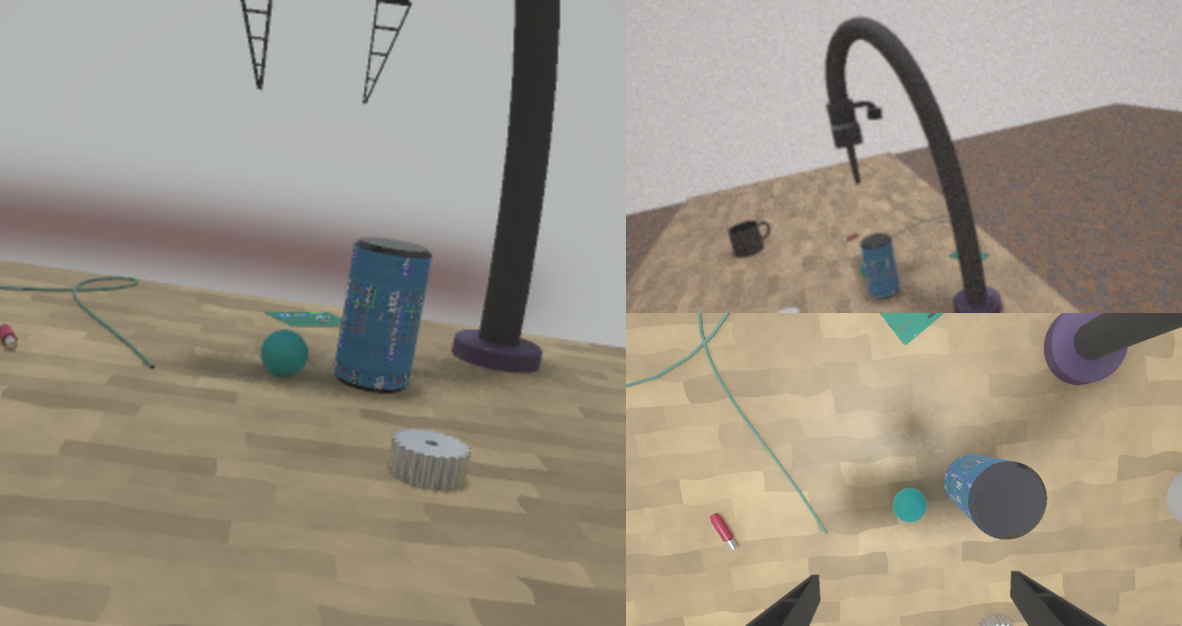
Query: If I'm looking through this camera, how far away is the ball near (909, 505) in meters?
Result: 0.315 meters
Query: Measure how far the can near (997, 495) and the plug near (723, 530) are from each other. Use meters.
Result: 0.313 meters
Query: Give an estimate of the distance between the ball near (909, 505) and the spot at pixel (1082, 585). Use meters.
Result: 0.260 meters
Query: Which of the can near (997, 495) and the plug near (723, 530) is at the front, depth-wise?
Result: The can
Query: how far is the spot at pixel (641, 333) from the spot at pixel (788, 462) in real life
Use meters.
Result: 0.215 meters
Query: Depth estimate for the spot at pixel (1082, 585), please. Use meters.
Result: 0.375 meters
